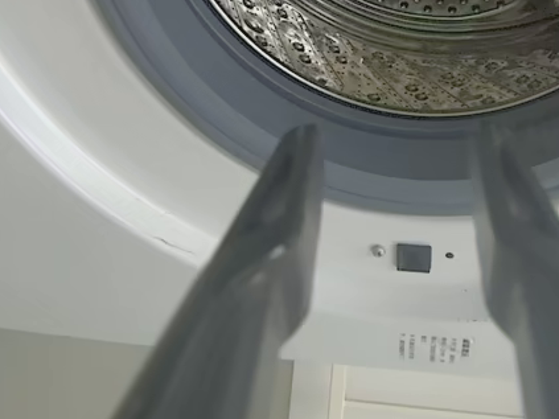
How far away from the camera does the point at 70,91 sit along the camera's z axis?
1.283 ft

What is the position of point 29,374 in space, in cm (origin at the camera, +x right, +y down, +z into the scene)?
(-29.6, 19.5, 89.1)

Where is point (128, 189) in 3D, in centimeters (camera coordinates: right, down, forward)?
(-9.1, -1.4, 42.6)

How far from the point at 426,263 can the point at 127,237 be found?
0.19m

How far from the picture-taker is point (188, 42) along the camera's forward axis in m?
0.37

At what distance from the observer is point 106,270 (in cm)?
46.0

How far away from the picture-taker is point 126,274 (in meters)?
0.46

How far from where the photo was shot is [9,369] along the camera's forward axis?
85.1cm

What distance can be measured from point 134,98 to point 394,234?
0.568ft

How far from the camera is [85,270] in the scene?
0.47 meters

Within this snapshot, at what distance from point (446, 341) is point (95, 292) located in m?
0.24

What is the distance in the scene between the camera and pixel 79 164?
414 mm

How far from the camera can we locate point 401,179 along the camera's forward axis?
37.3cm

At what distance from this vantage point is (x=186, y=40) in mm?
370

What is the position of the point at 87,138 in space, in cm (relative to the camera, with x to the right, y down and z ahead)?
(-11.2, -4.4, 41.0)
